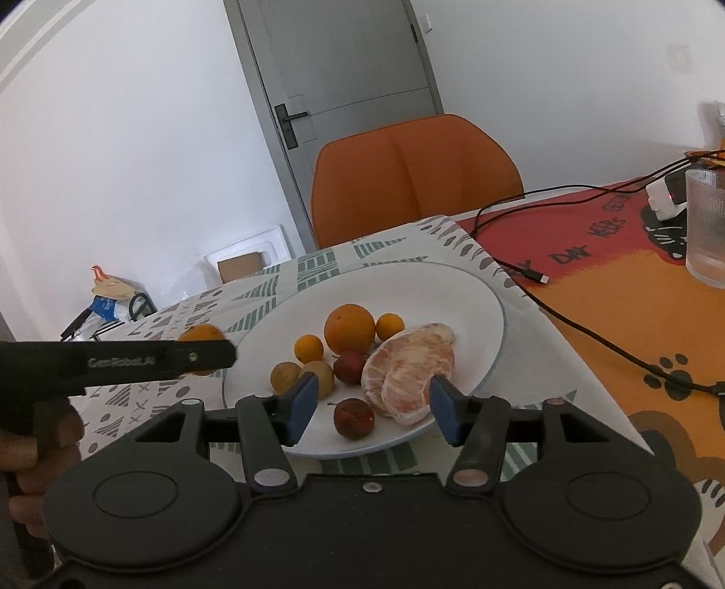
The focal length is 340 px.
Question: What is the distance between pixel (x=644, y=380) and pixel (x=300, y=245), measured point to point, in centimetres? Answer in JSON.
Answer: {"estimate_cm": 169.0}

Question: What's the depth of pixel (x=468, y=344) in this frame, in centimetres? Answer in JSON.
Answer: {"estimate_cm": 21.5}

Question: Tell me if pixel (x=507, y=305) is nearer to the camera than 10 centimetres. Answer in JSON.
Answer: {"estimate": false}

